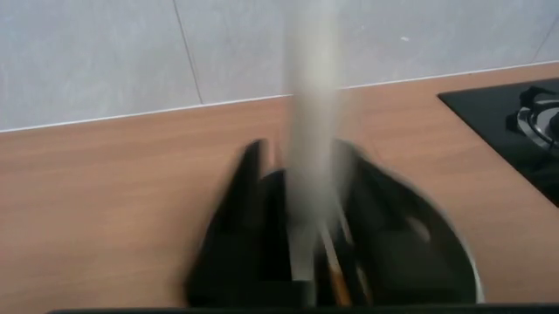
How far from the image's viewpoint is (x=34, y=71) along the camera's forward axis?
0.526 meters

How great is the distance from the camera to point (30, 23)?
470mm

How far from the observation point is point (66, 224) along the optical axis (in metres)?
0.389

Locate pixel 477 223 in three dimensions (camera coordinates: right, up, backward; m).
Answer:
(0.250, -0.080, -0.351)

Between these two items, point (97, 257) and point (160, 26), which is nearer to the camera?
point (97, 257)

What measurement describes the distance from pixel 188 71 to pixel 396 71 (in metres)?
0.462

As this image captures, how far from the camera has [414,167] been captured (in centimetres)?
46.0

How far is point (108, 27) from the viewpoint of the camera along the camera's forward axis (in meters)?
0.492

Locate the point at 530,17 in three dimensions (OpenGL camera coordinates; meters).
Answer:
(0.552, 0.313, -0.612)

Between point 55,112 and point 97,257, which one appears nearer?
point 97,257

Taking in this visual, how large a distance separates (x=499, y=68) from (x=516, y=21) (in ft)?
0.366

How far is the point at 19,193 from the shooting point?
0.429 meters

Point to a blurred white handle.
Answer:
(312, 105)

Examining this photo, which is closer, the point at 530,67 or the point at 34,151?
the point at 34,151

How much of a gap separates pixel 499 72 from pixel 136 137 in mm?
809

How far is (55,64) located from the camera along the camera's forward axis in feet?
1.716

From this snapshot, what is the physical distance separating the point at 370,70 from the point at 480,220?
0.401 metres

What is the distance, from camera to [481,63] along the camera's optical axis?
0.676 m
